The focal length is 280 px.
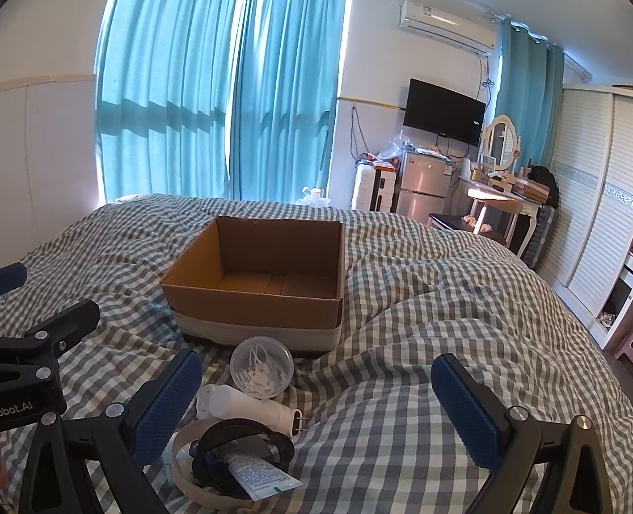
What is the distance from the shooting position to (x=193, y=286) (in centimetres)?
37.7

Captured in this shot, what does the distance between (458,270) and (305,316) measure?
34.7 cm

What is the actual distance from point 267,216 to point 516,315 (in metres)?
0.61

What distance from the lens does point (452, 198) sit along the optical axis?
2.17 m

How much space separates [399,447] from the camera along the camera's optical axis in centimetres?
15.8

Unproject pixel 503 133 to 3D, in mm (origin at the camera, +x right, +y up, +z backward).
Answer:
(1719, 1177, -1942)

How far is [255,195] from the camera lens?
2550 mm

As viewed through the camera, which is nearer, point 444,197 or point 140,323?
point 140,323

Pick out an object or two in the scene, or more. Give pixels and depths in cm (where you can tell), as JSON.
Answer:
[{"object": "tube", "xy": [265, 476], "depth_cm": 12.7}, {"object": "white wardrobe", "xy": [605, 205]}, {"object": "black band", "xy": [238, 456]}, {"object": "dressing table", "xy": [530, 208], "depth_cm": 186.6}, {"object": "white bottle", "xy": [247, 409], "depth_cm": 21.5}, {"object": "small fridge", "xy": [421, 187], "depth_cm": 199.2}]

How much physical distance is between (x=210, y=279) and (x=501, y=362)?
439 millimetres

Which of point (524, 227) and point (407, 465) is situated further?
point (524, 227)

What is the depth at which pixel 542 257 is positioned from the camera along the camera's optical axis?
2.06 metres

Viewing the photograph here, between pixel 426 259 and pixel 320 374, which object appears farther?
pixel 426 259

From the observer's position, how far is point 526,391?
7.54 inches

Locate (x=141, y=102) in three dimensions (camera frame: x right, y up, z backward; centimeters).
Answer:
(-86.2, 78.2, -99.9)

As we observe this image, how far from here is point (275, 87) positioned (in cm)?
208.7

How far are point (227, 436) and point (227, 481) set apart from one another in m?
0.04

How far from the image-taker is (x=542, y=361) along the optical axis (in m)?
0.25
